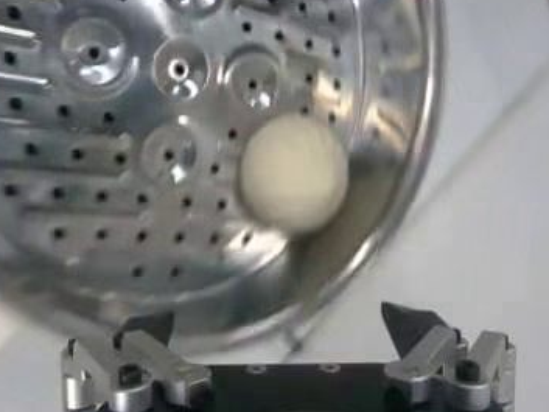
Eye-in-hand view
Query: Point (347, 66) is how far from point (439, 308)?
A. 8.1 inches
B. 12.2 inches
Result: B. 12.2 inches
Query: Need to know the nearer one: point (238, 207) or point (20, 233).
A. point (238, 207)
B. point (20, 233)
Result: B. point (20, 233)
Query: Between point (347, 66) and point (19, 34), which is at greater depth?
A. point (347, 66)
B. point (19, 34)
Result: A. point (347, 66)
